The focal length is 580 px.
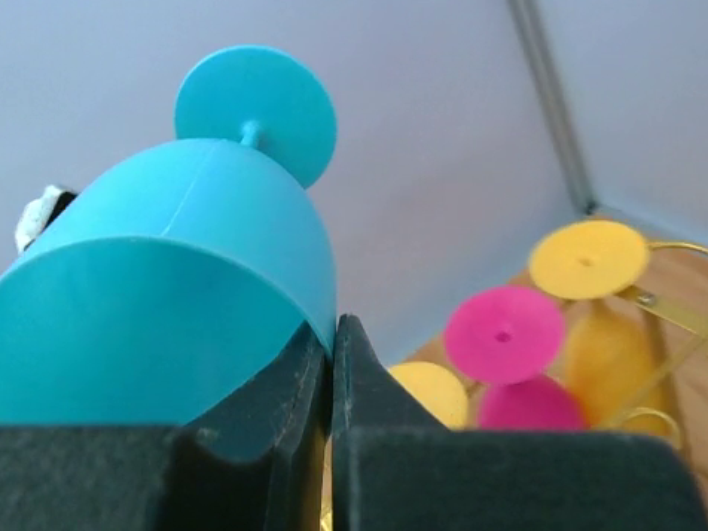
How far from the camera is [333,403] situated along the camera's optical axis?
0.089 meters

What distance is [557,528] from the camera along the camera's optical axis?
0.030 meters

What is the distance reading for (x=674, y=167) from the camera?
2.518ft

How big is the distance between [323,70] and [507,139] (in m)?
0.320

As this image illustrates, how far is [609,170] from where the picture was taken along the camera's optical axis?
894 millimetres

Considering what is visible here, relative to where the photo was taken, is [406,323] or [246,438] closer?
[246,438]

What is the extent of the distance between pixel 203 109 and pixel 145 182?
13.7cm

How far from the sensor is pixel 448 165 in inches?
34.02

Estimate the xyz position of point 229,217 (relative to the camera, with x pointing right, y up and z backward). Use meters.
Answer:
(-0.025, 0.010, -0.119)

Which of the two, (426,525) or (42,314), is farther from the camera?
(42,314)

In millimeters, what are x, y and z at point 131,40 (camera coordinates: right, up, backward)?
(-249, 252, -640)

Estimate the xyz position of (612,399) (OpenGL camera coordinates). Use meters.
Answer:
(0.190, -0.099, -0.425)

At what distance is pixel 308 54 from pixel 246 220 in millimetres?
654

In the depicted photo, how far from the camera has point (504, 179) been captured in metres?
0.915

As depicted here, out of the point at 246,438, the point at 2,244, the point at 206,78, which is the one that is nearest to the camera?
the point at 246,438

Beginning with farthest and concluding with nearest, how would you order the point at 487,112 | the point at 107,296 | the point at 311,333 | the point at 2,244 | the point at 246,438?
1. the point at 487,112
2. the point at 2,244
3. the point at 107,296
4. the point at 311,333
5. the point at 246,438

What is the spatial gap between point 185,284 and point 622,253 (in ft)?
0.997

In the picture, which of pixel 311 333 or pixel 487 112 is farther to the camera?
pixel 487 112

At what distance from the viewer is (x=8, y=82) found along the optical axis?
2.003 ft

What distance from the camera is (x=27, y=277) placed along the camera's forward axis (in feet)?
0.428

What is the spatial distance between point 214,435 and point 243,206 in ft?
0.208

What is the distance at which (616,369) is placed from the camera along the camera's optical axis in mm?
416

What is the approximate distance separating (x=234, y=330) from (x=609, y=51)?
735 millimetres
